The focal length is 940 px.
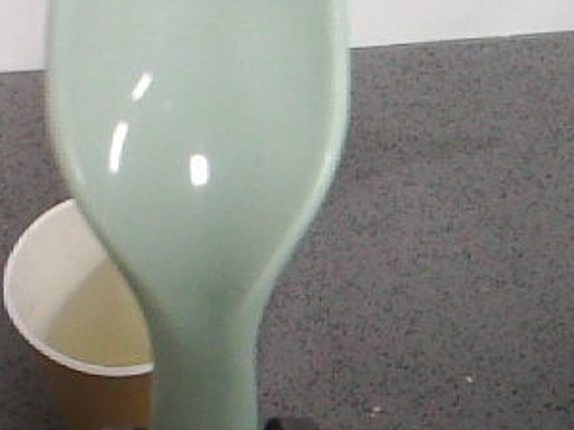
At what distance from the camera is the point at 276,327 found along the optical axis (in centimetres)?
50.2

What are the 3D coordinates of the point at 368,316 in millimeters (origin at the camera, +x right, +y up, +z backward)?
(44, -55, -513)

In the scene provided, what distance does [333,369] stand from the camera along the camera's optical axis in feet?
1.607

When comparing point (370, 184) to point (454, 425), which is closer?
point (454, 425)

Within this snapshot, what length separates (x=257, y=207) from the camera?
0.124m

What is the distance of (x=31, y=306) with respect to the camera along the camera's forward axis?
14.90 inches

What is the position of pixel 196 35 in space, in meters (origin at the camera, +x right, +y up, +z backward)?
(-0.012, 0.025, -0.130)

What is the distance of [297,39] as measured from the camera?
13.3cm

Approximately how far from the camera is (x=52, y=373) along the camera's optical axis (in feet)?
1.205

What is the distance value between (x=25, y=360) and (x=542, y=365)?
0.267 metres

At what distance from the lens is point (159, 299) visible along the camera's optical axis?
0.119 meters

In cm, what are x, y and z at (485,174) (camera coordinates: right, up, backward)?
(11.9, 2.4, -58.7)

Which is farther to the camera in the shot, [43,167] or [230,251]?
[43,167]

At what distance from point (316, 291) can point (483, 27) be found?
0.810 ft

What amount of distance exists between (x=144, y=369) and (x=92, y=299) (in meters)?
0.082

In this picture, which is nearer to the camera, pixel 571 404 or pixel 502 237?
pixel 571 404

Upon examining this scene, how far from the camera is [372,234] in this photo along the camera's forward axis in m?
0.548

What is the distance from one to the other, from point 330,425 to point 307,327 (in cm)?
5.7

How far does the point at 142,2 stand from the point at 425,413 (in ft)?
1.257

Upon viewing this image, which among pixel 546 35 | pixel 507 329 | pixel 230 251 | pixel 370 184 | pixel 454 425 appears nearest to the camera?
pixel 230 251

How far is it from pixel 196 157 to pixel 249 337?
0.083ft

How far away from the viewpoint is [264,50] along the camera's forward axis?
13.1 cm

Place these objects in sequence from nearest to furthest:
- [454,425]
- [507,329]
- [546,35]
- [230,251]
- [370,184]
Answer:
[230,251] → [454,425] → [507,329] → [370,184] → [546,35]
